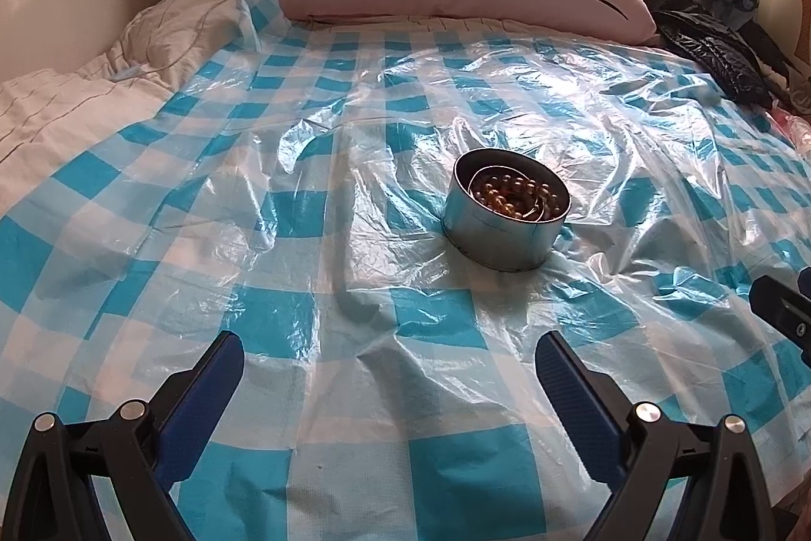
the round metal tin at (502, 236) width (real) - 9 cm
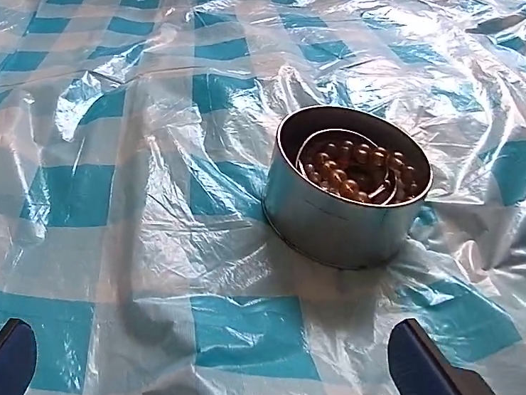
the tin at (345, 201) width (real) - 9 cm
